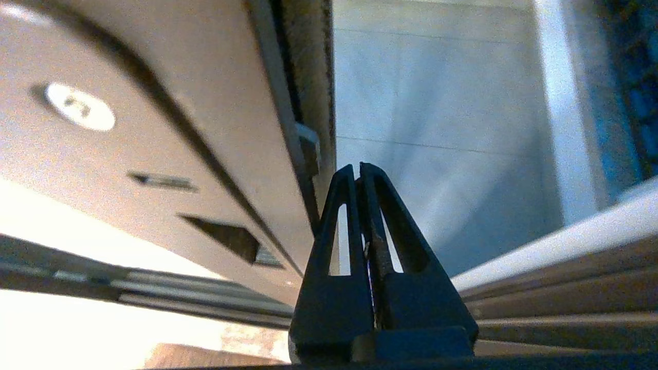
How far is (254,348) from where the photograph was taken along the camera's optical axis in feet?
3.51

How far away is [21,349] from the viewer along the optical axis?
1155 mm

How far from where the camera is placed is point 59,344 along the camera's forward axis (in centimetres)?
114.9

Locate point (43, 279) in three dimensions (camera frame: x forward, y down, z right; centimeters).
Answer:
(90.1, 24.7, -77.7)

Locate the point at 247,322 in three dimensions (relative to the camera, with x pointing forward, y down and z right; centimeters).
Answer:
(109.6, 44.1, -27.6)

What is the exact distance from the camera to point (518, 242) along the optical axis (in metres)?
1.26

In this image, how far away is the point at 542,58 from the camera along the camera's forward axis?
1.52 metres

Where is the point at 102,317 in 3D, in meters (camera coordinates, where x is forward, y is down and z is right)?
(1.169, 0.453, -0.804)

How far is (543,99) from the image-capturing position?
1465mm

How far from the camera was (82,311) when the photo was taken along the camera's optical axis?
1180 millimetres

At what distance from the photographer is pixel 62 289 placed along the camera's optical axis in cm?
96.2

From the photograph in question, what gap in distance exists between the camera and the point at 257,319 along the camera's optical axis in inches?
42.96
